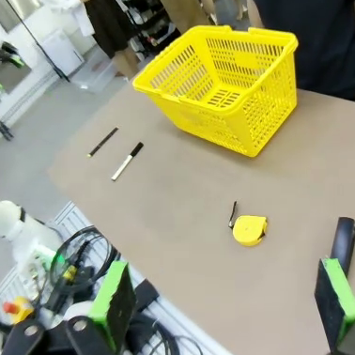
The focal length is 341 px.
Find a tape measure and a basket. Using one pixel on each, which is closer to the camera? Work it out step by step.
Tape measure: pixel (248, 228), depth ≈ 63.6 cm
Basket: pixel (220, 87), depth ≈ 97.7 cm
Compare the depths: 63.6 < 97.7
Answer: tape measure
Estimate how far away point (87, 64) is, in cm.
388.4
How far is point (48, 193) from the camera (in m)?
2.602
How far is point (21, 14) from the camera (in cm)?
354.6
